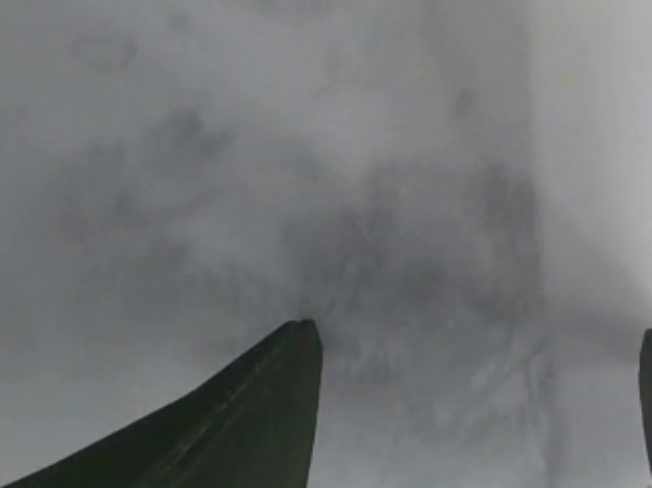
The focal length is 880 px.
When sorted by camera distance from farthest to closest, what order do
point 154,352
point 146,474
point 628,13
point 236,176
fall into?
1. point 154,352
2. point 236,176
3. point 628,13
4. point 146,474

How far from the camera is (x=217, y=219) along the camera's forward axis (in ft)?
0.469

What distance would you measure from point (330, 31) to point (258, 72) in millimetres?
12

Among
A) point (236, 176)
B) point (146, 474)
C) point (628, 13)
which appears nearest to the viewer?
point (146, 474)

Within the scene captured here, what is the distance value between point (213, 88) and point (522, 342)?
0.217 ft

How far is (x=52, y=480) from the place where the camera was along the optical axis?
0.089 metres

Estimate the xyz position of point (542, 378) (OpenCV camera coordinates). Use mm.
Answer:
(39, 24, 154)

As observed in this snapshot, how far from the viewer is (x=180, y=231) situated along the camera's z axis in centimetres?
14.5

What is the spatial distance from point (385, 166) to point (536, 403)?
0.182 feet

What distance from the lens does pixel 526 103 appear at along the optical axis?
0.412 ft

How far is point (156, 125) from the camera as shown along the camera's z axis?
135 millimetres

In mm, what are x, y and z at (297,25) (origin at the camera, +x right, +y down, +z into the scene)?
(-3, -30, 124)

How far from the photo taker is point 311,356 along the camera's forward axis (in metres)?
0.140

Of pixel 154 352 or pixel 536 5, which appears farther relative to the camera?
pixel 154 352

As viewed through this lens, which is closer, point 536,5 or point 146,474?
point 146,474

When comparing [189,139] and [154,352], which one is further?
[154,352]

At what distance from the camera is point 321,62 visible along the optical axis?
12.6 centimetres

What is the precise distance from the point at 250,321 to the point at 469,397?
0.041 m

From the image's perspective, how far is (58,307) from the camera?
15.6cm

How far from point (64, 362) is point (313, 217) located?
0.176 ft

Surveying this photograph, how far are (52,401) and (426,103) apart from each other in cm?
8.9

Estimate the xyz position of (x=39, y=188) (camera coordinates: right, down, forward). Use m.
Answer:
(-0.042, -0.008, 0.144)

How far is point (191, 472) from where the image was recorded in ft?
0.293
